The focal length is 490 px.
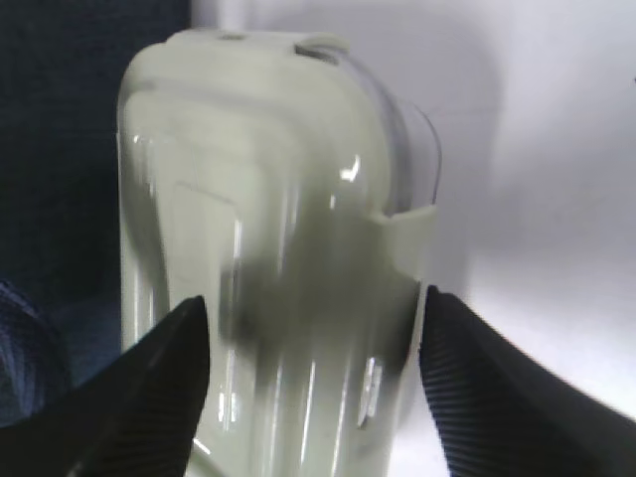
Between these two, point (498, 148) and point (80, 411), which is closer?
point (80, 411)

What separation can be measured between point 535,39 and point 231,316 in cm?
10.3

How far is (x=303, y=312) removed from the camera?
0.108 m

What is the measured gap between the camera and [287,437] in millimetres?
120

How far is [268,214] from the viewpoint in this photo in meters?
0.107

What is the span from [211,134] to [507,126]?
78 millimetres

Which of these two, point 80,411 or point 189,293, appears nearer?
point 80,411

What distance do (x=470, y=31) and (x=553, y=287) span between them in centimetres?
7.3

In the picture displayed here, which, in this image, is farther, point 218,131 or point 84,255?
point 84,255

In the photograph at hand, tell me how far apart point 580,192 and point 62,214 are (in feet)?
0.536

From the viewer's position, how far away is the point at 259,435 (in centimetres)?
12.4

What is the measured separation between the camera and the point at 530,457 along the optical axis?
6.5cm

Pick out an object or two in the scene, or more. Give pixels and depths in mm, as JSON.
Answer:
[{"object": "lunch box", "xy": [277, 199], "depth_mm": 104}]

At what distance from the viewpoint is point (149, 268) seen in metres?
0.148

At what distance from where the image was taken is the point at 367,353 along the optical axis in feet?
0.360

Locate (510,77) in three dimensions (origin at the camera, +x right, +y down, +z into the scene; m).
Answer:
(0.050, -0.038, 0.129)

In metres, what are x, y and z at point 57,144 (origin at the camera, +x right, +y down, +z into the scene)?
(-0.090, -0.026, 0.168)

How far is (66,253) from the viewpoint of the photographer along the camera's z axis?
0.176 metres
